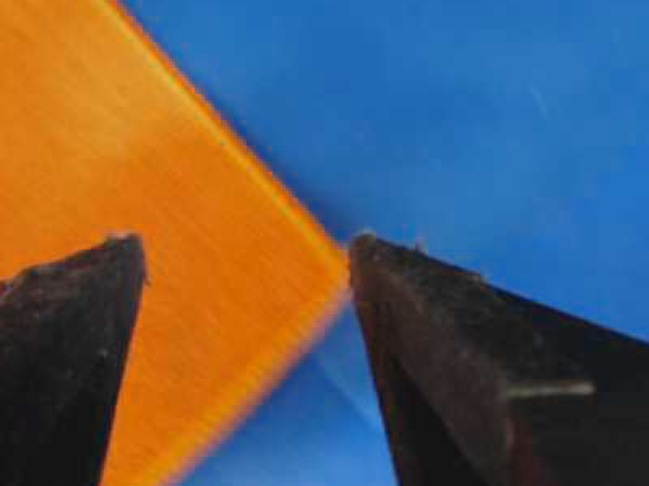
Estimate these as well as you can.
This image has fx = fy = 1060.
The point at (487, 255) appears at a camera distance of 0.27 m.
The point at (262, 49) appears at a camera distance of 0.29 m.
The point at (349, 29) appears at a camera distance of 0.30 m.
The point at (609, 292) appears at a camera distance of 0.27 m.
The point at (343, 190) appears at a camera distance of 0.28 m.
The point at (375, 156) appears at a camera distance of 0.28 m.
